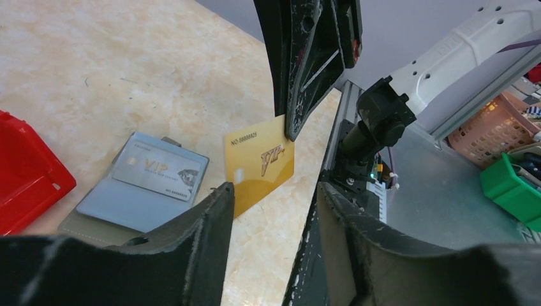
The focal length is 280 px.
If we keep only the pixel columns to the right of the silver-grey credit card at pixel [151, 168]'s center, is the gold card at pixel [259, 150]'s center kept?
yes
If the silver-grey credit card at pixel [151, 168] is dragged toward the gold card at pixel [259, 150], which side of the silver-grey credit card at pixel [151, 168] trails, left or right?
left
